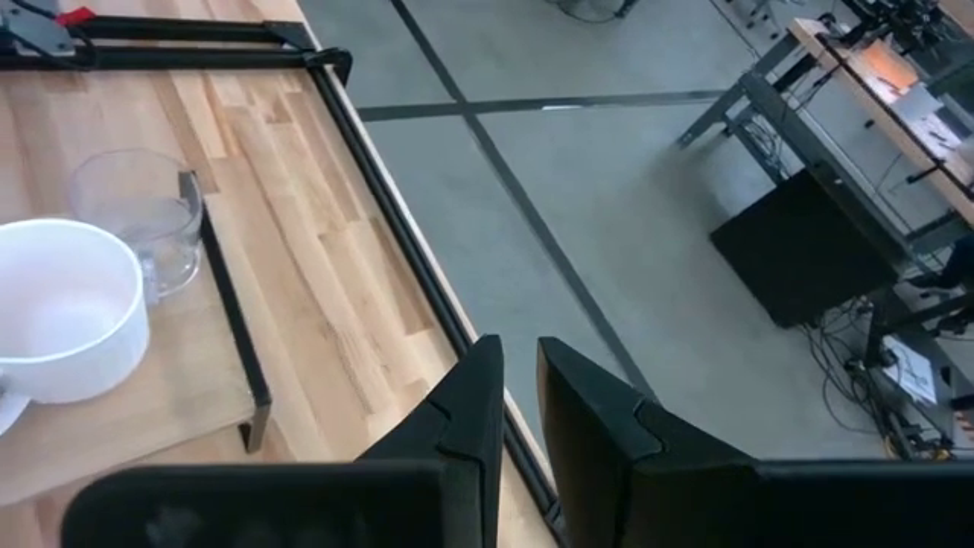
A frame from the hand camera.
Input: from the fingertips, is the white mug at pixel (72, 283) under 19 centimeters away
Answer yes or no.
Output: No.
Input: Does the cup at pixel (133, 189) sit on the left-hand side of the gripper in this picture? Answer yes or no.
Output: Yes.
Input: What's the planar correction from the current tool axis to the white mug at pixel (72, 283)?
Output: Left by 25.6 centimeters, down by 5.4 centimeters.
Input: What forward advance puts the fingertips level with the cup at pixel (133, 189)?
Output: 25.1 centimeters.
